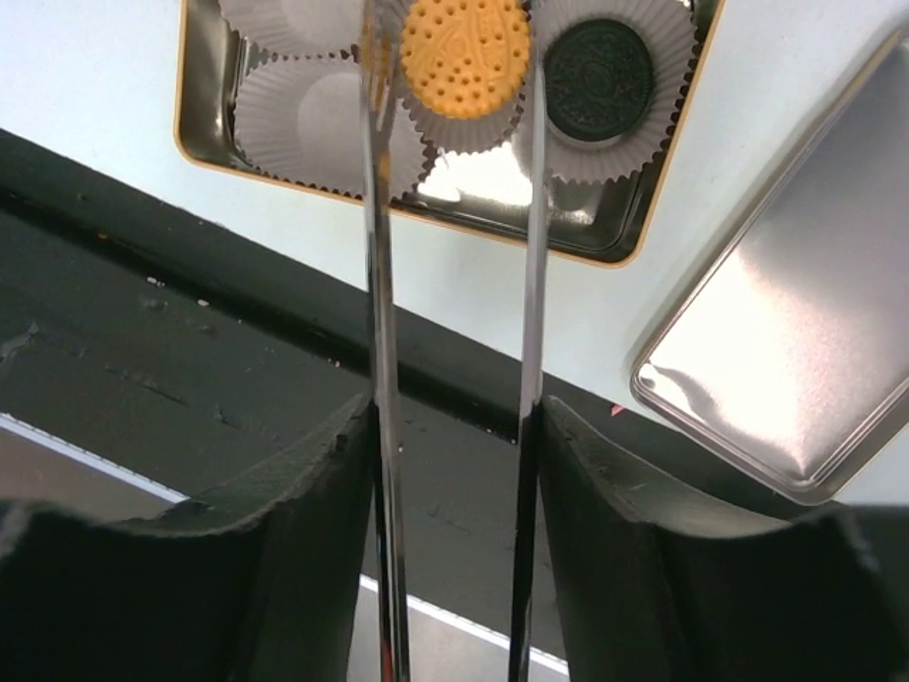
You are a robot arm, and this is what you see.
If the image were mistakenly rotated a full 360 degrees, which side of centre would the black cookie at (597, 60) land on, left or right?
Right
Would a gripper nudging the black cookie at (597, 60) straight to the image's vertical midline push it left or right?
Left
